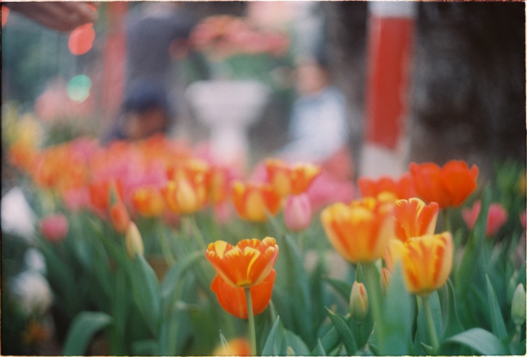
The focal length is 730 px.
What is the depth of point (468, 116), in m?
0.94
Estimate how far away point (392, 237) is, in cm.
66.5
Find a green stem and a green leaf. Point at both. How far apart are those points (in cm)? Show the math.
Green stem: at (375, 298), depth ≈ 68.6 cm
Green leaf: at (474, 247), depth ≈ 75.4 cm
Offset across the image ≈ 12.0 cm
Depth offset = 75.4 − 68.6 = 6.8 cm
Distance = √(offset across the image² + depth offset²) = √(12.0² + 6.8²) = 13.8 cm
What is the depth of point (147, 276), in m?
0.81
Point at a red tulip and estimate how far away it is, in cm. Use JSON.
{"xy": [444, 182], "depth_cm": 74.8}
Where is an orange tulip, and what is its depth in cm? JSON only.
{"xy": [359, 228], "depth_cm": 64.8}
